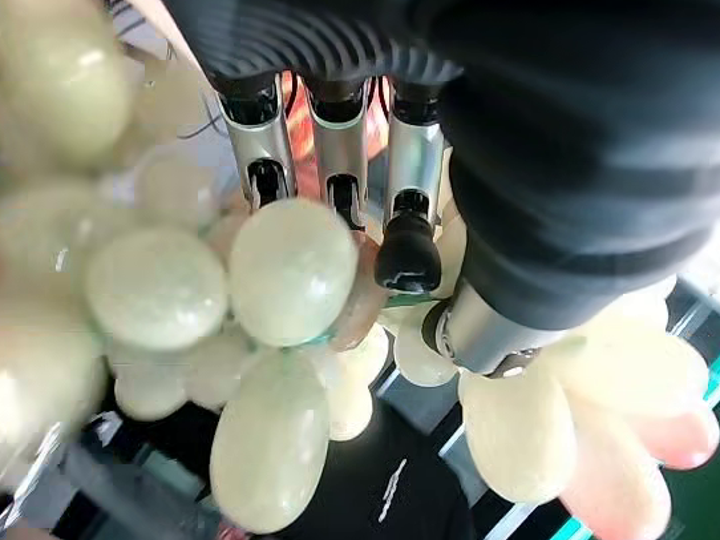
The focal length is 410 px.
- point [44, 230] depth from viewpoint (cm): 11.8
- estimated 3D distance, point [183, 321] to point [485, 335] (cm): 7.2
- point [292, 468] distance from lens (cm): 10.1
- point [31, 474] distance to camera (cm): 10.3
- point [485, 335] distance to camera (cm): 8.6
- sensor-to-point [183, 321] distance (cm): 10.4
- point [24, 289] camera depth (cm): 11.2
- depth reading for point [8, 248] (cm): 11.6
